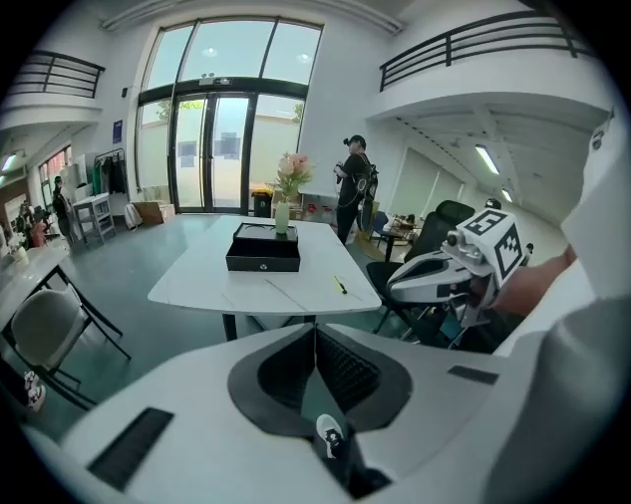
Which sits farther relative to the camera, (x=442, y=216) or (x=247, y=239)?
(x=442, y=216)

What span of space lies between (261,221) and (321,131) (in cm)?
256.8

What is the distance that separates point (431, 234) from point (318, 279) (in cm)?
117.6

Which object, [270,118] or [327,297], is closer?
[327,297]

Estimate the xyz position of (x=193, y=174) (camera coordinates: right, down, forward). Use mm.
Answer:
(-2439, -1549, 2332)

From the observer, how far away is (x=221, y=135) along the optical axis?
216.7 centimetres

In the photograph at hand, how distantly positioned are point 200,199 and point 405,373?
372.1 cm

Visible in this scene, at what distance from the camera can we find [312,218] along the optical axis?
2.499 m

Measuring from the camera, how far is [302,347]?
84mm

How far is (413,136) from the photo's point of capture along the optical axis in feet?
8.626

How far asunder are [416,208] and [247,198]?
4384mm

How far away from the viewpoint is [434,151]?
2.885 metres

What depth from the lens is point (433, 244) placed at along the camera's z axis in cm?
106.7

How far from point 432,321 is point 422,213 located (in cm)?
428.6

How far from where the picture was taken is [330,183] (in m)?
2.854

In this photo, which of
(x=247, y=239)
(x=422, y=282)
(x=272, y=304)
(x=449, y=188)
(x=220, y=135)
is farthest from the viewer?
(x=449, y=188)

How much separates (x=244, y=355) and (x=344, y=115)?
3.468 m

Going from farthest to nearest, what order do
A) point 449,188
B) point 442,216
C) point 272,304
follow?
1. point 449,188
2. point 442,216
3. point 272,304

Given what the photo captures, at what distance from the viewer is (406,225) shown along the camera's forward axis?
12.183 ft

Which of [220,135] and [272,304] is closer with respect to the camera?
[272,304]

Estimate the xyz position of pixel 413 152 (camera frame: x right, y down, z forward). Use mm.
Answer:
(2384, -2426, 2891)

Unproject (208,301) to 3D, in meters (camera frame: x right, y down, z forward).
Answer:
(-0.280, 0.130, 0.337)

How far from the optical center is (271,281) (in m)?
0.454
